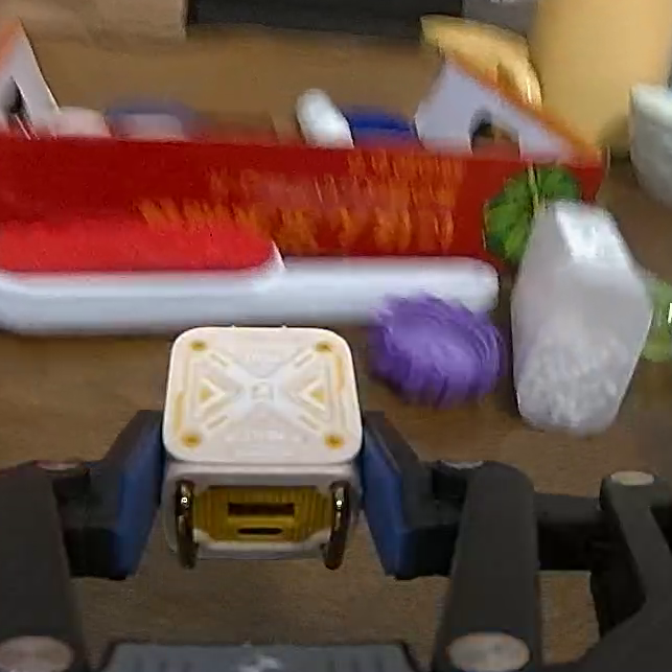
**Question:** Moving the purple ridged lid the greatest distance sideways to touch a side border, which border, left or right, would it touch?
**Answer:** left

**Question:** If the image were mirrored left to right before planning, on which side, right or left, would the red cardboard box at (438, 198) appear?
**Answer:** left

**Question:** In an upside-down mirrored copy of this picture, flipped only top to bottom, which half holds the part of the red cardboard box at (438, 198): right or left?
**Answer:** right

